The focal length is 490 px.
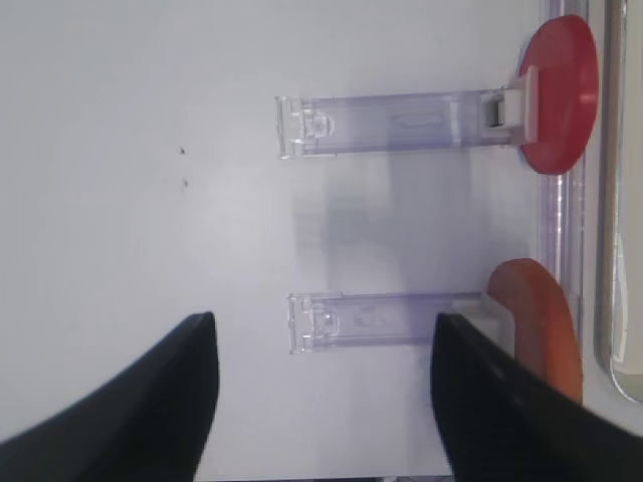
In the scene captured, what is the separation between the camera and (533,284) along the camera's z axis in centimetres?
24.5

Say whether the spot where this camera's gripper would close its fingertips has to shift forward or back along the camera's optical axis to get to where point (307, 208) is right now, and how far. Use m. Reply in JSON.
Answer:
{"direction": "forward", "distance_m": 0.196}

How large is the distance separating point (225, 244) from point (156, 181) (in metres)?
0.060

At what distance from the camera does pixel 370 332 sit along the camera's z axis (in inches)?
12.84

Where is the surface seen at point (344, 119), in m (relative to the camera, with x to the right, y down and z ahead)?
(0.013, -0.062, 0.310)

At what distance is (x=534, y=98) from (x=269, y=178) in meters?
0.160

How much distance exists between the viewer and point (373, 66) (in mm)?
306

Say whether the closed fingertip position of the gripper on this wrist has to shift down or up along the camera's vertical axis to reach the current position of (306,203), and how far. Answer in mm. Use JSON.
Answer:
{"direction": "up", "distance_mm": 38}

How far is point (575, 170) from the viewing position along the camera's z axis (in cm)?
31.2

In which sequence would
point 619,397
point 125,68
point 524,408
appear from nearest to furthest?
point 524,408 → point 125,68 → point 619,397

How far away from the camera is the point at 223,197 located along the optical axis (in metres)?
0.316

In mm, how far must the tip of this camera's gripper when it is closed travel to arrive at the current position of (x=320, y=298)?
204

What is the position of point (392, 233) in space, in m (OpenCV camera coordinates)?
(0.045, 0.010, 0.319)

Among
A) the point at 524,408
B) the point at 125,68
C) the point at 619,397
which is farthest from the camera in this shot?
the point at 619,397

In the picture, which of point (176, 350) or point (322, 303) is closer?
point (176, 350)

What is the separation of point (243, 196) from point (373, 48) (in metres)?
0.123

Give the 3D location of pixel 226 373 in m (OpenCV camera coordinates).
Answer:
(-0.064, 0.103, 0.330)

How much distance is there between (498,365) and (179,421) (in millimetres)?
60

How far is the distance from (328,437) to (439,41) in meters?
0.267

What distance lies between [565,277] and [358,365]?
146mm

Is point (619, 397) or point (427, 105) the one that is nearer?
point (427, 105)

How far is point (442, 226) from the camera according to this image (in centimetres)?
31.8

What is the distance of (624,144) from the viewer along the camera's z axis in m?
0.312

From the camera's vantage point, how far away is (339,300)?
0.324 meters

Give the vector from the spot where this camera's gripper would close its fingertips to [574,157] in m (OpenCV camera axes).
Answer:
(0.124, -0.058, 0.125)

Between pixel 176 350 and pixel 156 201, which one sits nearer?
pixel 176 350

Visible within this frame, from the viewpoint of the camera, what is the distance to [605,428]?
0.233 ft
